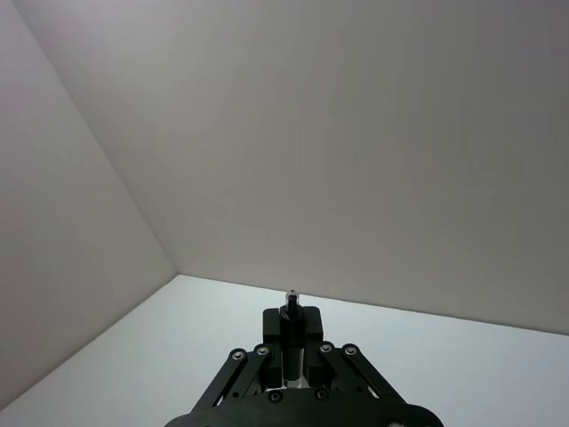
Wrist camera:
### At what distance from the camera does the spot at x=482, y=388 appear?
The spot at x=482, y=388 appears at a camera distance of 37 cm.

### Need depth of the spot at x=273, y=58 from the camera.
The spot at x=273, y=58 lies at roughly 43 cm from the camera.

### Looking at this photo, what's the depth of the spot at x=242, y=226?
Seen from the camera, the spot at x=242, y=226 lies at a depth of 67 cm.

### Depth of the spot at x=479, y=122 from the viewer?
Relative to the camera, the spot at x=479, y=122 sits at a depth of 33 cm.

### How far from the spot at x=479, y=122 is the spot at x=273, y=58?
The spot at x=273, y=58 and the spot at x=479, y=122 are 24 cm apart.

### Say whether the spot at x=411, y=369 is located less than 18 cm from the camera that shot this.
no

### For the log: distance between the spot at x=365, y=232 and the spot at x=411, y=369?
Straight-line distance, the spot at x=365, y=232 to the spot at x=411, y=369: 18 cm.

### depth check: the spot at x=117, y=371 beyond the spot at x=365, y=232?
yes

